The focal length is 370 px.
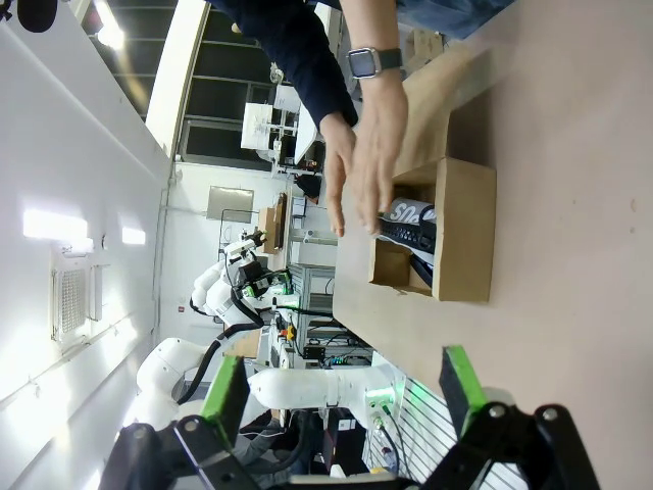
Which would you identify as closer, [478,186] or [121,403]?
[478,186]

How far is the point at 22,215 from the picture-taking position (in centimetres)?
176.1

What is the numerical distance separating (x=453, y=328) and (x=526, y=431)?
46.9 centimetres

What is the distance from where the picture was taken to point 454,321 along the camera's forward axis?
21.04 inches

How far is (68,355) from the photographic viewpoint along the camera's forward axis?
8.044 ft

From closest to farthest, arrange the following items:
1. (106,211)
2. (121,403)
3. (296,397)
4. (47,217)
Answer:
(296,397) < (47,217) < (106,211) < (121,403)

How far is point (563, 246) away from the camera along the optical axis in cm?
33.7

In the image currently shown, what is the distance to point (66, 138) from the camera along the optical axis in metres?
2.203

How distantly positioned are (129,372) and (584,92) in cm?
499.1

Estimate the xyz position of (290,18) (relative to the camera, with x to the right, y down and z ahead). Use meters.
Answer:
(-0.065, -0.417, 0.562)

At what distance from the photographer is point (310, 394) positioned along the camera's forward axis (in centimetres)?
90.2

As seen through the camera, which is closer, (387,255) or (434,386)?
(434,386)

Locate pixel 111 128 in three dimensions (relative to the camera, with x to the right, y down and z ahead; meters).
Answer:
(-2.120, -1.230, 3.052)

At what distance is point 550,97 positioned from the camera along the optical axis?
0.352m

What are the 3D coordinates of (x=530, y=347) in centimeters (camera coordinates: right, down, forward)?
(23.5, 10.9, 37.2)

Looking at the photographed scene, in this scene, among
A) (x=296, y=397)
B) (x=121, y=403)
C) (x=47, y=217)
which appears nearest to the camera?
(x=296, y=397)

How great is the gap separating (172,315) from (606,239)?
6414 mm

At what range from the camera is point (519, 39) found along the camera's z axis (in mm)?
392

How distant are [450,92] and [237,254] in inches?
27.29

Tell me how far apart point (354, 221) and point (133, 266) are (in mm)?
4284

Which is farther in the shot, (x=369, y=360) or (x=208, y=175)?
(x=208, y=175)

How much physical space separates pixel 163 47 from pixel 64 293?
5.199m

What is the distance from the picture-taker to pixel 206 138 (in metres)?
6.133
